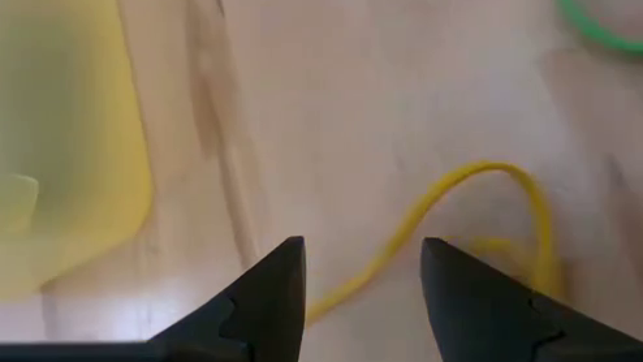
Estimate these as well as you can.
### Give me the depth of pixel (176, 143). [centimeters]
16.3 cm

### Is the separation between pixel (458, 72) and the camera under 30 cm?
Yes

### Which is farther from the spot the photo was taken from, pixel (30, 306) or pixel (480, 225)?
Pixel (30, 306)

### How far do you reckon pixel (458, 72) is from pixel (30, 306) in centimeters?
21.1 cm

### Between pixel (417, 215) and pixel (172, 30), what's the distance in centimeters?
12.6 cm

